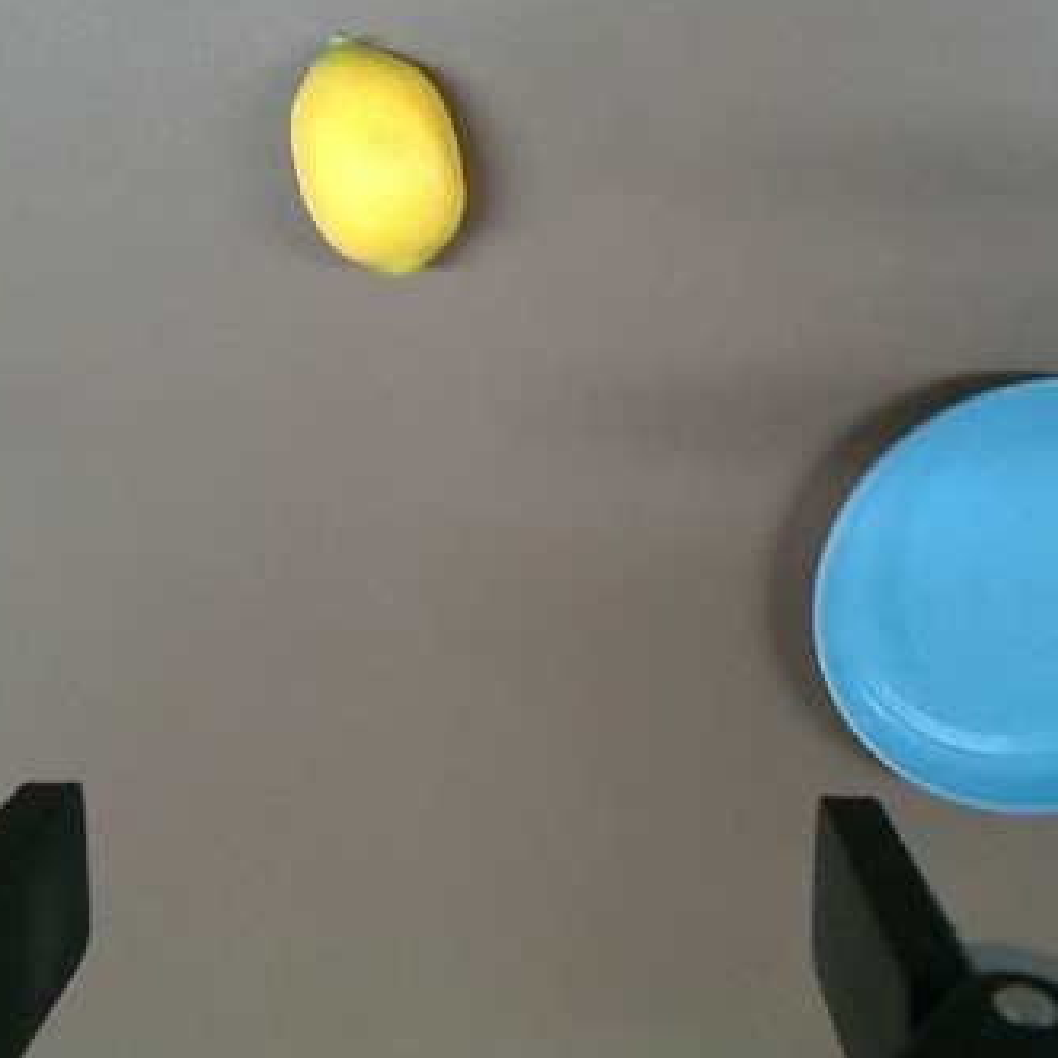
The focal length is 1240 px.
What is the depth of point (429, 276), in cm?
52.1
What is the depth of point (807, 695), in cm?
56.2
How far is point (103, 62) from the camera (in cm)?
50.3
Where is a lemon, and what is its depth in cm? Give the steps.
Pixel: (375, 135)
Opposite edges: (353, 40), (399, 271)
Apparent size = sqrt((399 - 353)**2 + (271 - 40)**2) = 236 px
Physical size ~ 8.9 cm
Depth = focal length * physical size / apparent size = 1240 * 8.9 / 236 = 46.8 cm
